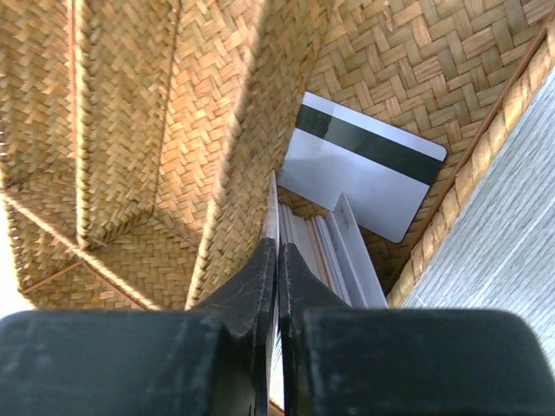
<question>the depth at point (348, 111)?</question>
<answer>It's about 18.1 centimeters away.</answer>
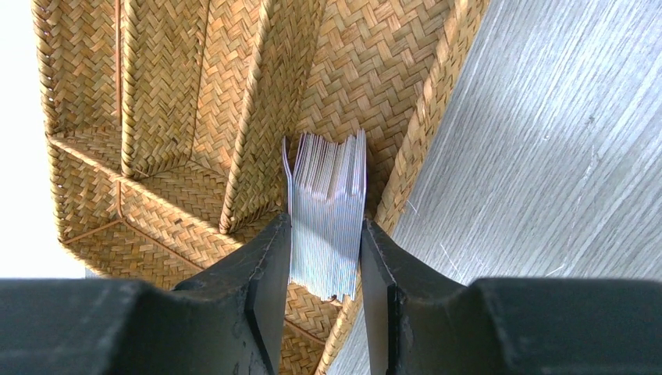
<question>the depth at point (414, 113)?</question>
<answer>It's about 13.6 centimeters away.</answer>
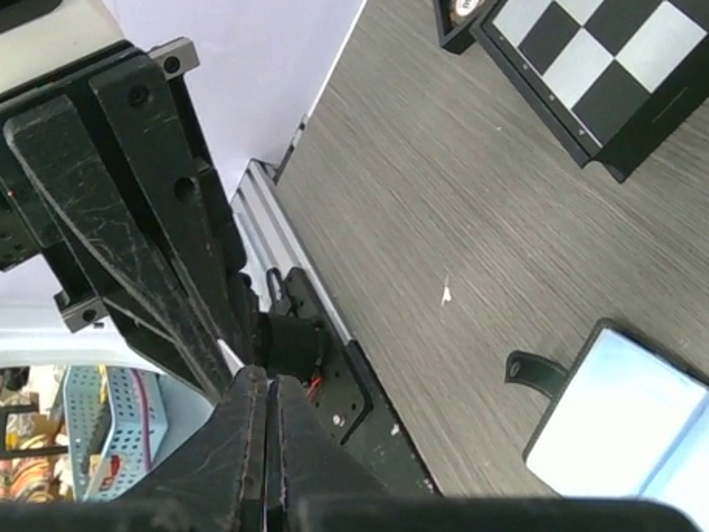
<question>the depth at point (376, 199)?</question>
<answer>It's about 62.5 centimeters away.</answer>
